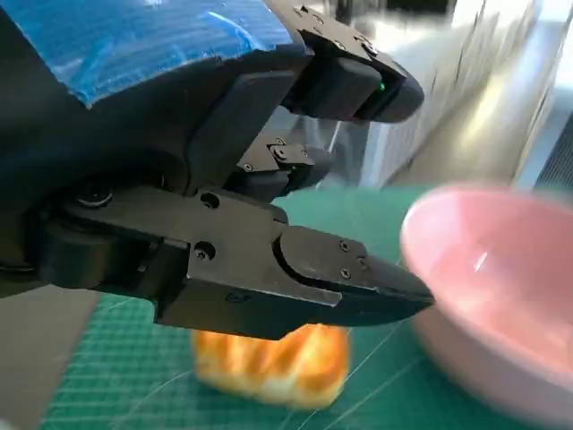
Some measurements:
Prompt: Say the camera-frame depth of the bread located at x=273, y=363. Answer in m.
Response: 0.222

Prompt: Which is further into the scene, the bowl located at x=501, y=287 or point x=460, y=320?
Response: bowl located at x=501, y=287

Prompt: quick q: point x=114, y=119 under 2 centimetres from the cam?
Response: No

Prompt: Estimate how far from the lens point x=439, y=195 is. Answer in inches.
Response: 11.7

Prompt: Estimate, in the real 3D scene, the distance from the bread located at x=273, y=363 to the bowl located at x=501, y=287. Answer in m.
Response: 0.224

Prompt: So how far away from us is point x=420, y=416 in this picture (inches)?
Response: 9.3

